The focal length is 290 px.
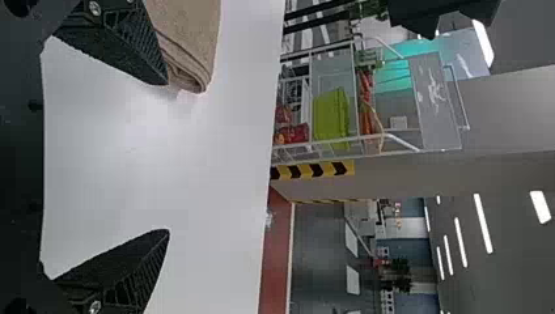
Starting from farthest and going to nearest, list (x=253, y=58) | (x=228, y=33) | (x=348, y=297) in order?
(x=348, y=297)
(x=253, y=58)
(x=228, y=33)

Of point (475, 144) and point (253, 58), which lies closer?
point (253, 58)

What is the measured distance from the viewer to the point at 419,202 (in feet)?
36.357

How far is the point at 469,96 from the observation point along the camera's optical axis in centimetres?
211.0

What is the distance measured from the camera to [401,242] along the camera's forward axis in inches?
454.21

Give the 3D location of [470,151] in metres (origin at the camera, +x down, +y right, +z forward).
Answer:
(-0.032, 1.311, 1.959)

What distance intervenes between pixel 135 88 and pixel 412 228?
487.59 inches

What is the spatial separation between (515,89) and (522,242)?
3148 millimetres

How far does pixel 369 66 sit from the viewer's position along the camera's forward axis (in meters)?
1.848

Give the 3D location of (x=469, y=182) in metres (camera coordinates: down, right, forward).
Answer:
(0.220, 1.542, 2.320)

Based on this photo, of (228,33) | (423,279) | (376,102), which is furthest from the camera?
(423,279)

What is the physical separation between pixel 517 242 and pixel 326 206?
9.396 ft

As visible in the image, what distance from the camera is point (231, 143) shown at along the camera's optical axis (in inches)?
19.35

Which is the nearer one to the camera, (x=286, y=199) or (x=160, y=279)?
(x=160, y=279)

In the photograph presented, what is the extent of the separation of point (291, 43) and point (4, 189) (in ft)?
13.733

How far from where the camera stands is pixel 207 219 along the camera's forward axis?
1.343 ft

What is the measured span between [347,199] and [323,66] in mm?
1373

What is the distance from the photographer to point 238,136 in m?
0.521

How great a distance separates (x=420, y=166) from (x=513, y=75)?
93.7cm

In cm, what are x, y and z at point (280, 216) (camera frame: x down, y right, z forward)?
(63.9, -1.1, 299.3)

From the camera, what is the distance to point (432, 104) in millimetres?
1753

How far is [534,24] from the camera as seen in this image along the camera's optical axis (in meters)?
3.120
